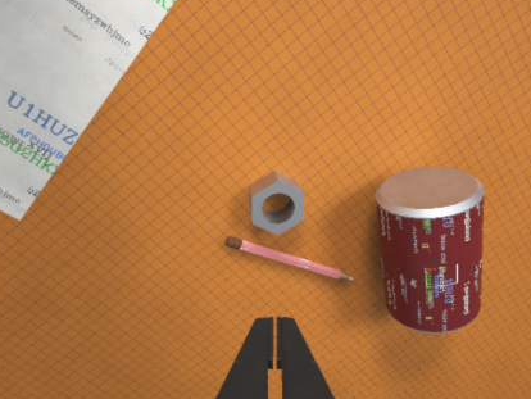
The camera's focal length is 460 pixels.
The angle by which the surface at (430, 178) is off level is 90 degrees.
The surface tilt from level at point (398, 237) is 59 degrees.
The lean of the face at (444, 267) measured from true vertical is 80 degrees.
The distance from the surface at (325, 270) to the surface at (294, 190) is 0.087 m.
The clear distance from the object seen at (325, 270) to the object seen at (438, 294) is 0.027 m.
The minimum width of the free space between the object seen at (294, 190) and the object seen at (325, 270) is 0.021 m.
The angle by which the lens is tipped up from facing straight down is 26 degrees.
